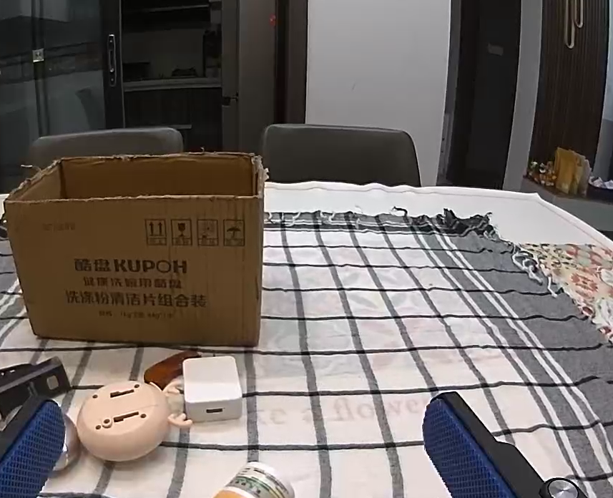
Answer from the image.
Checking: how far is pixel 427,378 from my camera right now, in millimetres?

about 383 mm

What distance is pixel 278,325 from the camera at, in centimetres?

about 44.7 cm

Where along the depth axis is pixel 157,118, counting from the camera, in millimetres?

about 3321 mm

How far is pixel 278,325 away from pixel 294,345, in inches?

about 1.4 in

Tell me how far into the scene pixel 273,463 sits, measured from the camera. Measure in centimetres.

about 28.7 cm

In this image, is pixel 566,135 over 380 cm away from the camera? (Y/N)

N

